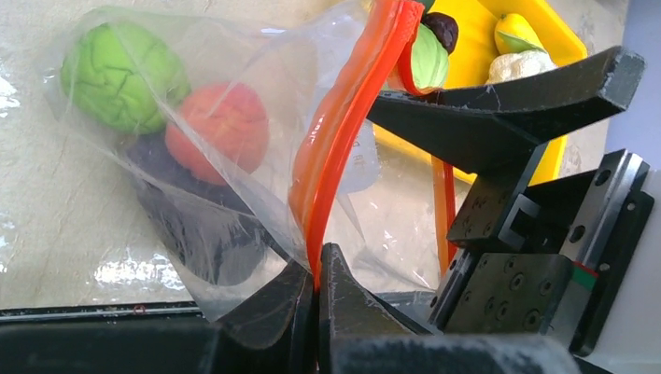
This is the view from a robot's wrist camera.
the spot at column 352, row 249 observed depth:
44.0 cm
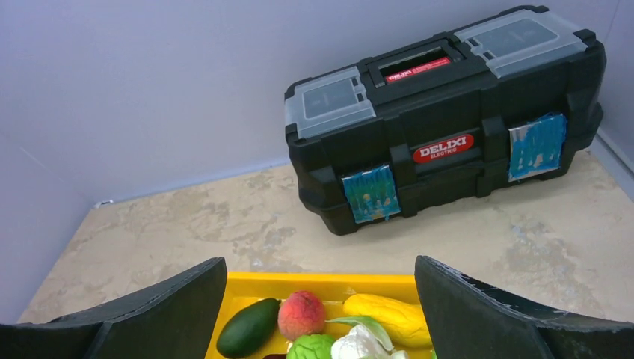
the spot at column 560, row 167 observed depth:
46.7 cm
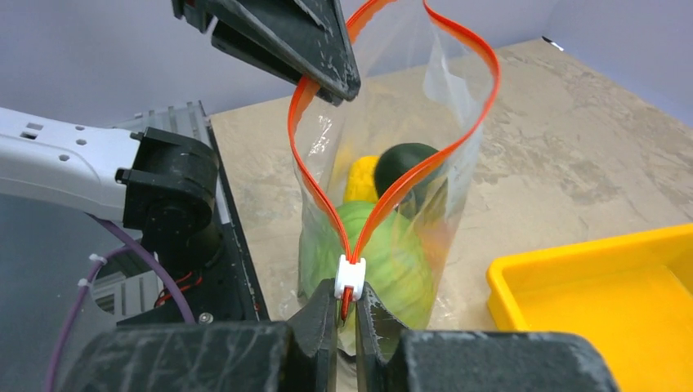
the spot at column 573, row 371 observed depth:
3.1 cm
